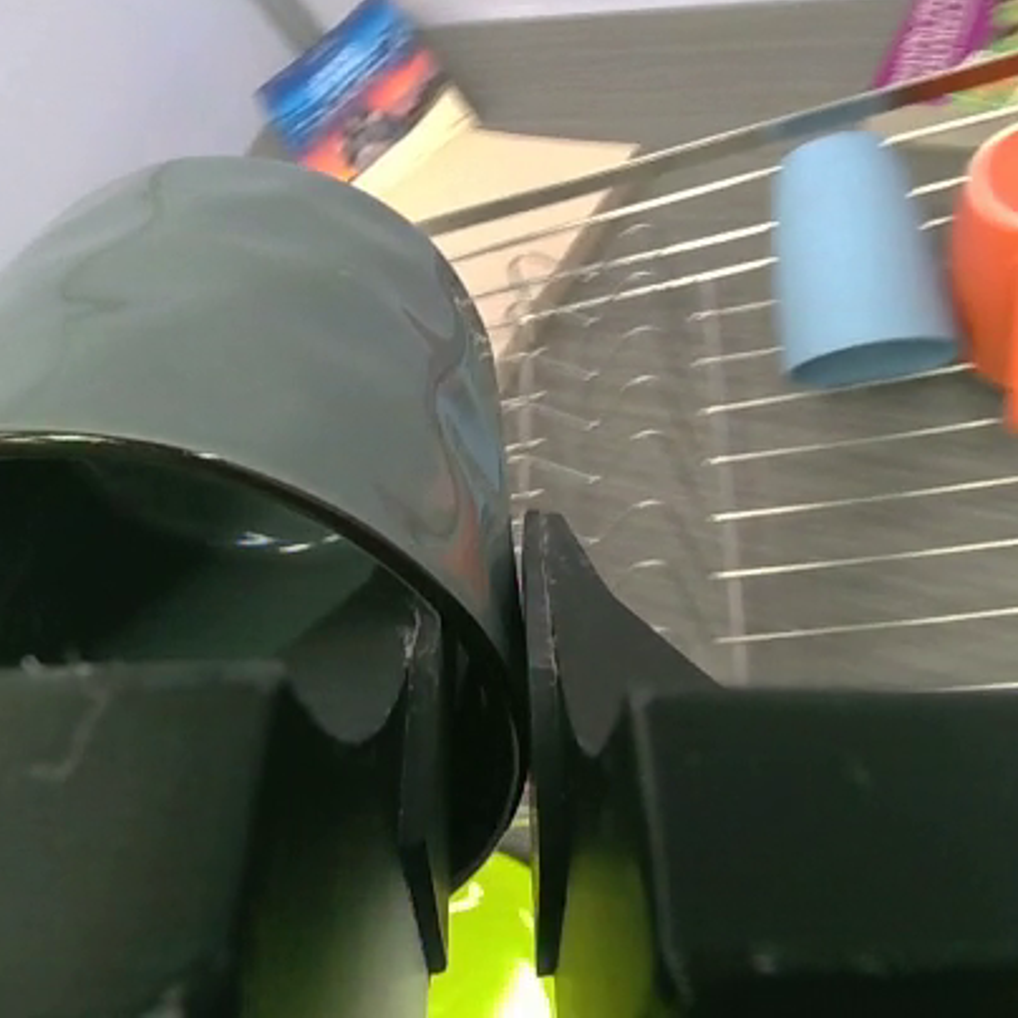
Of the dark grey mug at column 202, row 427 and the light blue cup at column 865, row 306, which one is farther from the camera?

The light blue cup.

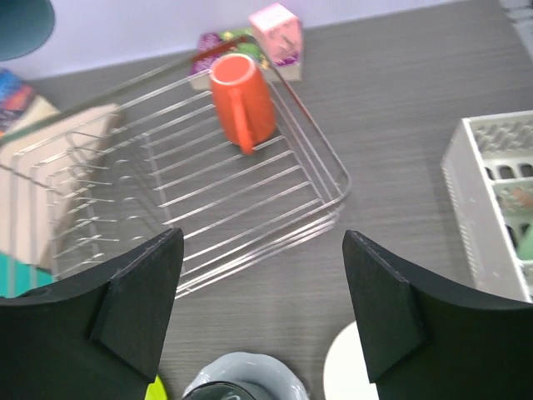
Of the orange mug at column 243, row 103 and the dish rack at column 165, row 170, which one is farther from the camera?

The dish rack.

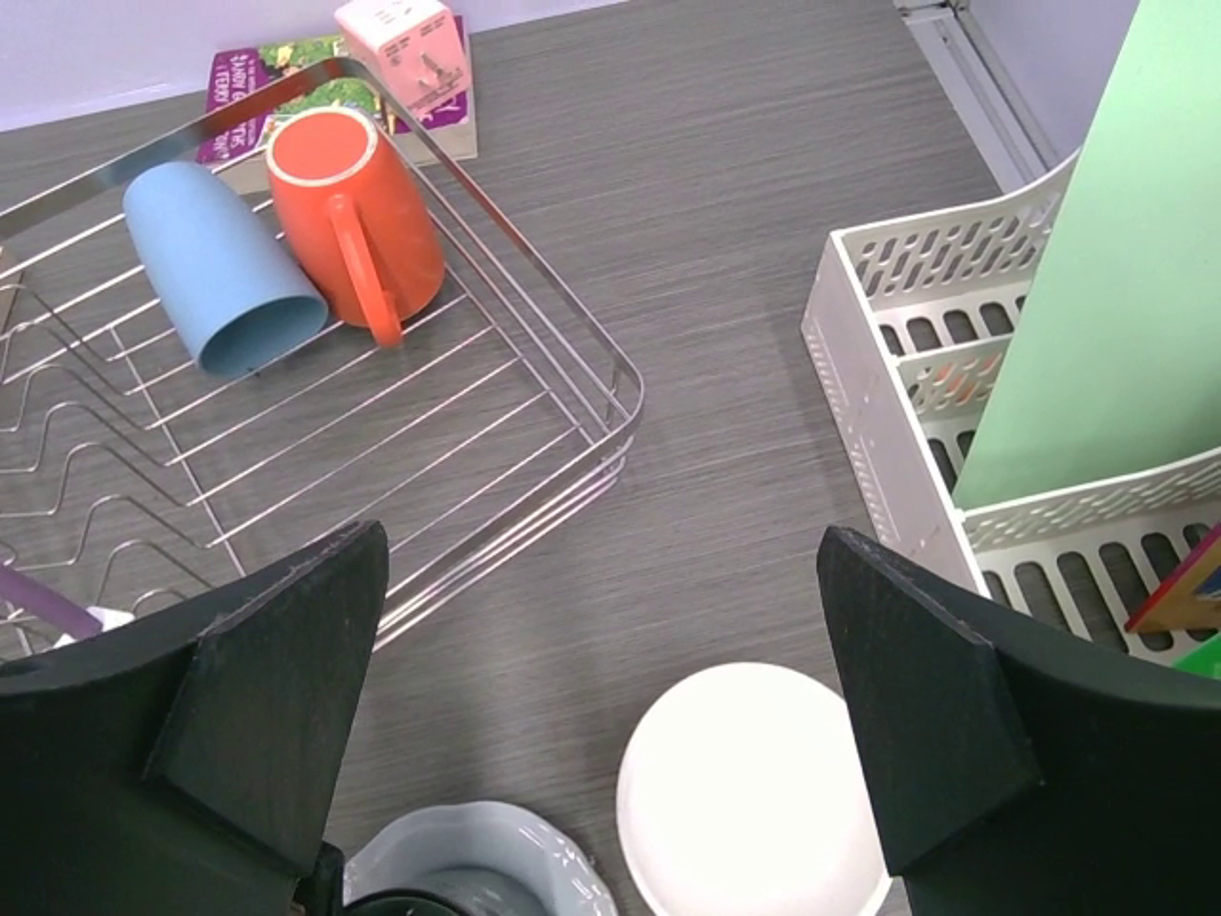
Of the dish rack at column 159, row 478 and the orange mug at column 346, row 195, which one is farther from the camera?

The dish rack.

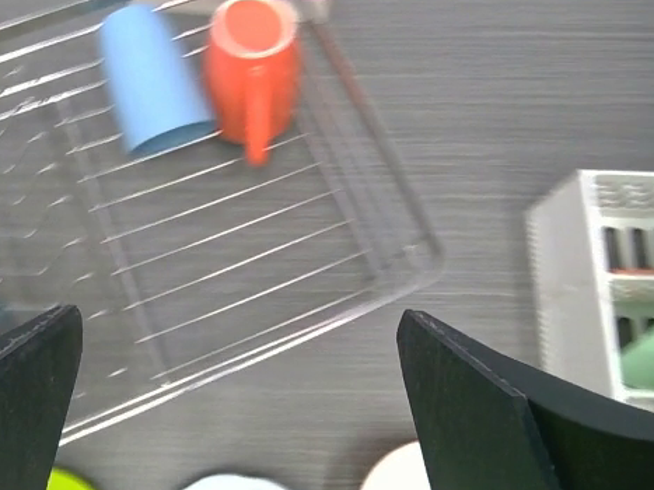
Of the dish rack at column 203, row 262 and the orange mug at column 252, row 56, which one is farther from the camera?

The dish rack.

